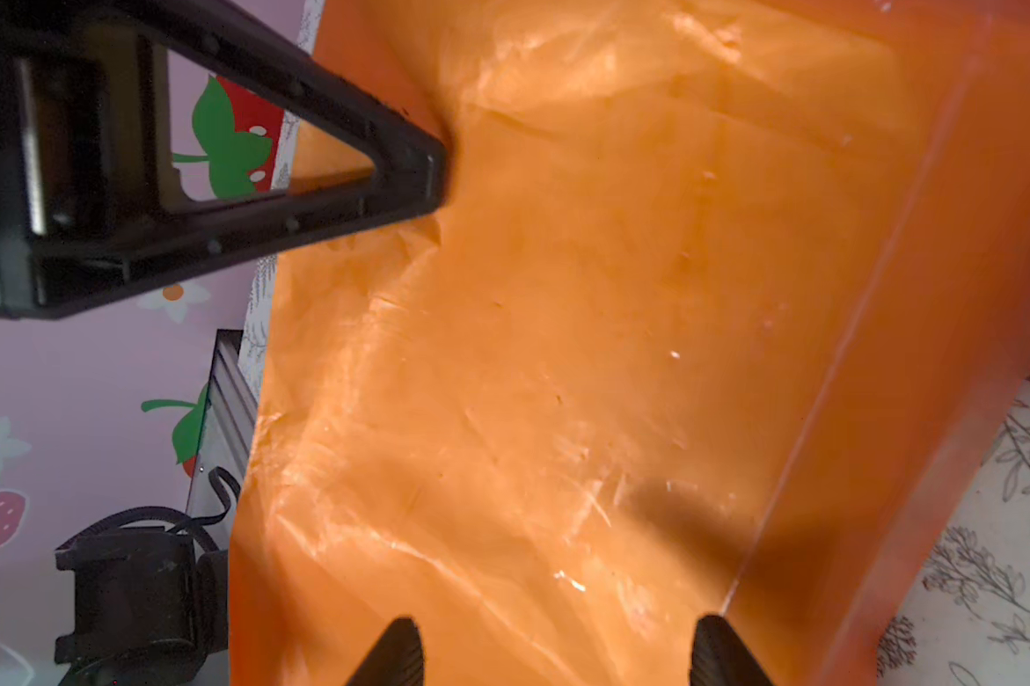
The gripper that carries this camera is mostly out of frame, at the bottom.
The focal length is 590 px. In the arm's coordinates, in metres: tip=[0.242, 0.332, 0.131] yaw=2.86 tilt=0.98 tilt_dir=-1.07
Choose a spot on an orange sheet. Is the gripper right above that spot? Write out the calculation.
Orange sheet: at (634, 397)
Where the gripper would land: (654, 615)
Offset right in the picture ≈ 0.002 m
Offset up in the picture ≈ 0.038 m
Picture right, in the arm's axes = (cos(yaw), sin(yaw)) = (cos(2.86), sin(2.86)) = (-0.961, 0.278)
Picture up, in the arm's axes = (-sin(yaw), cos(yaw)) = (-0.278, -0.961)
Move = offset right * picture right + offset up * picture up = 0.002 * (-0.961, 0.278) + 0.038 * (-0.278, -0.961) = (-0.012, -0.036) m
New position = tip + move = (0.242, 0.332) + (-0.012, -0.036) = (0.230, 0.296) m
Distance to move = sqrt((-0.012)^2 + (-0.036)^2) = 0.038 m
Lined up (within 0.02 m)? 0.038 >= 0.02, so no
